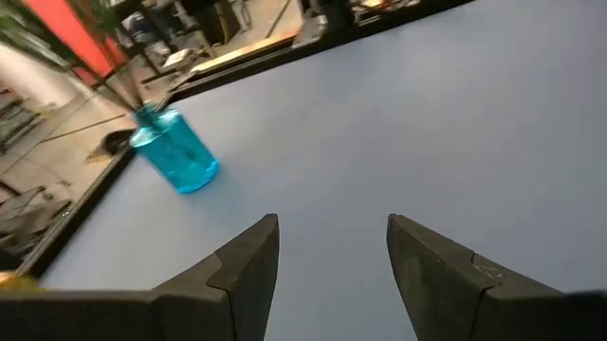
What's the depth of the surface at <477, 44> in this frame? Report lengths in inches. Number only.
14.0
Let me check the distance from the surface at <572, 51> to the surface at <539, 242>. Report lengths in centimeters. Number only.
21.9
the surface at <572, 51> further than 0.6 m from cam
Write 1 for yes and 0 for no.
0
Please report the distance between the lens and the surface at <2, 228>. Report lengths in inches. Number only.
97.0
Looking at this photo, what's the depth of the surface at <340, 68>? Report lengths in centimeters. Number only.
44.7
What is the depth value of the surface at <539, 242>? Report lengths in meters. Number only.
0.184
